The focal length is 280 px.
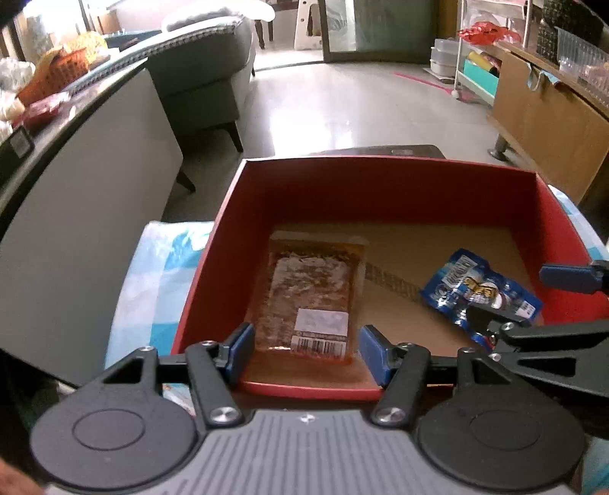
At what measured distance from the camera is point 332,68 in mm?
1289

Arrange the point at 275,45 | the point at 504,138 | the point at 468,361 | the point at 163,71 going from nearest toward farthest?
the point at 468,361 → the point at 163,71 → the point at 504,138 → the point at 275,45

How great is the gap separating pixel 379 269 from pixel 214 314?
134 mm

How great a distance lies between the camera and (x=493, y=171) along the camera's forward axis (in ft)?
0.661

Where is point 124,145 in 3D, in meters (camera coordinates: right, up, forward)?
(-0.324, 0.212, 0.393)

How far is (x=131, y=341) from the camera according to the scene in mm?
207

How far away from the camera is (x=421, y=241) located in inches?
9.48

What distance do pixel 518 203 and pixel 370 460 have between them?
0.901 feet

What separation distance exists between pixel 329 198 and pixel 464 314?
0.489 feet

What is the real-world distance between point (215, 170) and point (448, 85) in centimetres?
121.9

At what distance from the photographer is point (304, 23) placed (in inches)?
57.79

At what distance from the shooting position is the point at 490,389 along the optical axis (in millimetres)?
61

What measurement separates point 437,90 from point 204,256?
137.9 centimetres

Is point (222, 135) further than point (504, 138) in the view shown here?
Yes

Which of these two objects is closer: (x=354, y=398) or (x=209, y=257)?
(x=354, y=398)

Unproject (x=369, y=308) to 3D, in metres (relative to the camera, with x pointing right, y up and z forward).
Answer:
(0.046, -0.033, 0.208)

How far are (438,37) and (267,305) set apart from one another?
189.6 centimetres

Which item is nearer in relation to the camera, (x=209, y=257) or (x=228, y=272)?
(x=209, y=257)

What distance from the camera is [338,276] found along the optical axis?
0.222 metres

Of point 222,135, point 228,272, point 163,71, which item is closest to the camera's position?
point 228,272

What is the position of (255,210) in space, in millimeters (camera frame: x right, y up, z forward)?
(-44, 47, 239)

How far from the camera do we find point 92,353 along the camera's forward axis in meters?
0.287

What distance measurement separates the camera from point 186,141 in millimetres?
896
